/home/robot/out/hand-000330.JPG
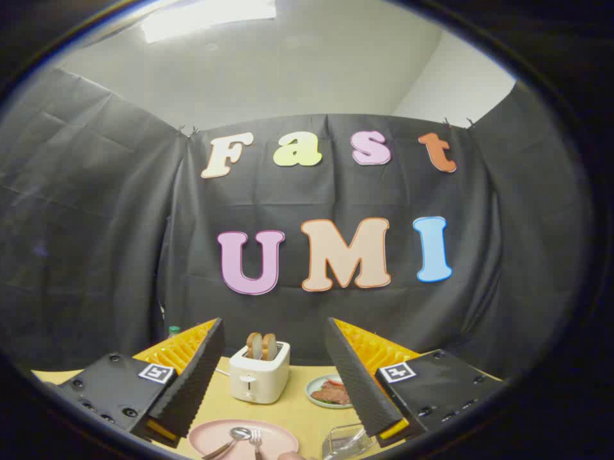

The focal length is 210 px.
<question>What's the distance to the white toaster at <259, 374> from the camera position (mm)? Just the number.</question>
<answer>346</answer>
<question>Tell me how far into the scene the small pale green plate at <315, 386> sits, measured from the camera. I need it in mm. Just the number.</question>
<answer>429</answer>
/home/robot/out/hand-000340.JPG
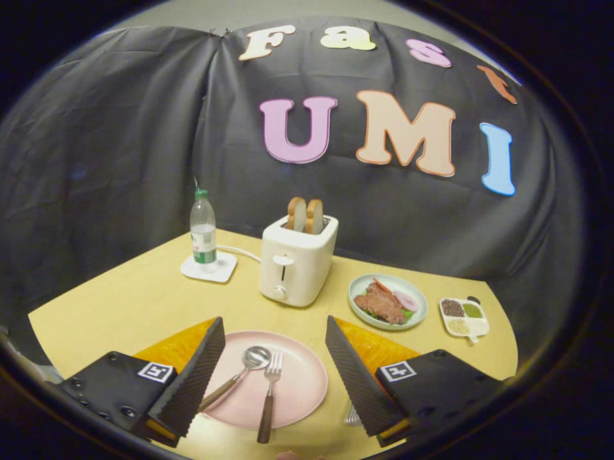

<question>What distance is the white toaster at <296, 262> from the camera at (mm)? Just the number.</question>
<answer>374</answer>
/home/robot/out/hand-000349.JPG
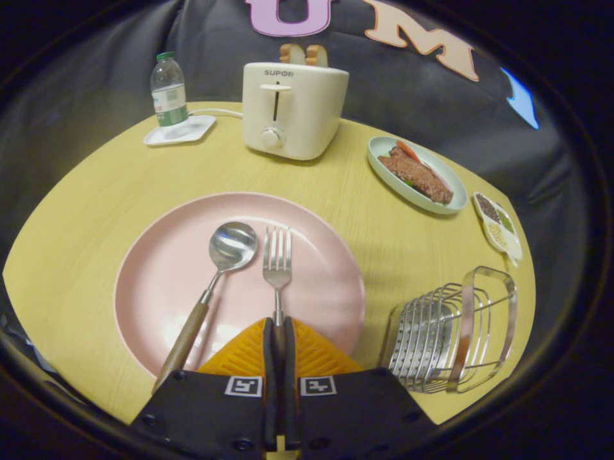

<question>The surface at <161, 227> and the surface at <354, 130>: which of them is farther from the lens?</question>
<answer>surface at <354, 130></answer>
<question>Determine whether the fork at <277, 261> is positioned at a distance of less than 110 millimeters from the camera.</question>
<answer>no</answer>
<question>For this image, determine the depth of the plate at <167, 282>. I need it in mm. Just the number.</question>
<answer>151</answer>
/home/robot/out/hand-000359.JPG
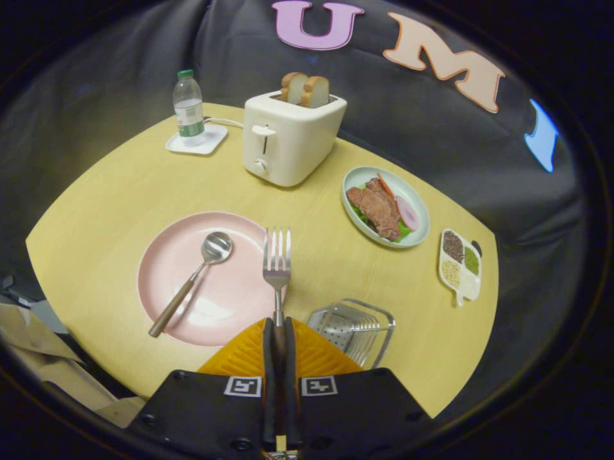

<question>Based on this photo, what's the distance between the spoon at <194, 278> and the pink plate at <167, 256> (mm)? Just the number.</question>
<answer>68</answer>
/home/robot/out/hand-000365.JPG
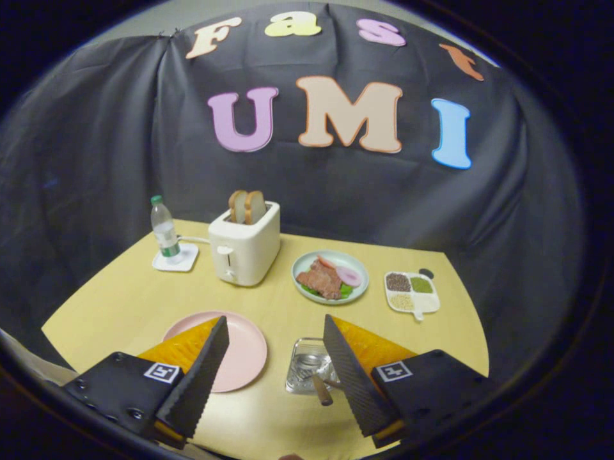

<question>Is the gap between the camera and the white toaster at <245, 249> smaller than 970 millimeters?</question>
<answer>yes</answer>
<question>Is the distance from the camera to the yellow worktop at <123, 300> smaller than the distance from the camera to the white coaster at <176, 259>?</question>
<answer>yes</answer>
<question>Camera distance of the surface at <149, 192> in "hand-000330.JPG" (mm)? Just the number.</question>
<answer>812</answer>
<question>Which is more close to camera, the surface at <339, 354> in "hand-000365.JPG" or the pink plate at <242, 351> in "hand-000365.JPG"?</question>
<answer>surface at <339, 354> in "hand-000365.JPG"</answer>
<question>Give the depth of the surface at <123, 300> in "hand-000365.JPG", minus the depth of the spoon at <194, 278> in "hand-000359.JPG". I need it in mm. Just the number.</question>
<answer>117</answer>
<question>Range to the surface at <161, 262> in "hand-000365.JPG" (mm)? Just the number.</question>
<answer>516</answer>
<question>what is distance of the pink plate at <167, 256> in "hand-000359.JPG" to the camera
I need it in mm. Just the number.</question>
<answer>255</answer>
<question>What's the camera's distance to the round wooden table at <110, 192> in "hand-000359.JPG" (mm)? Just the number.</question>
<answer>291</answer>
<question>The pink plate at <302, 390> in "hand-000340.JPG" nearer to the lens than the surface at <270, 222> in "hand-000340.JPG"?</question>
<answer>yes</answer>
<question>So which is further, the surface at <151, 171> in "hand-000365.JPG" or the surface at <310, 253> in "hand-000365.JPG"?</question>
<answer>surface at <151, 171> in "hand-000365.JPG"</answer>
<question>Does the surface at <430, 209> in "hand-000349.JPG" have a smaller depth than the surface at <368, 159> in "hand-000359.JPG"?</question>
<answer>yes</answer>
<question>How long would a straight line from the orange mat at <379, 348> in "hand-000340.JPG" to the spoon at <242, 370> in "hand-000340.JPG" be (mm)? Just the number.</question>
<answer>253</answer>
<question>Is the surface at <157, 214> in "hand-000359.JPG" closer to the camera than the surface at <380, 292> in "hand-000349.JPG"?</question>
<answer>no</answer>
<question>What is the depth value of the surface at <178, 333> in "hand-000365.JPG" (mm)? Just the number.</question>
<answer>304</answer>
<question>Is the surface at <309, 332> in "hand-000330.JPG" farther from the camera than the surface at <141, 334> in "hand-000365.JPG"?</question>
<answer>yes</answer>
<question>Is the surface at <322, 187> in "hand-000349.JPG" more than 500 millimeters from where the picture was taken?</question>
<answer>no</answer>
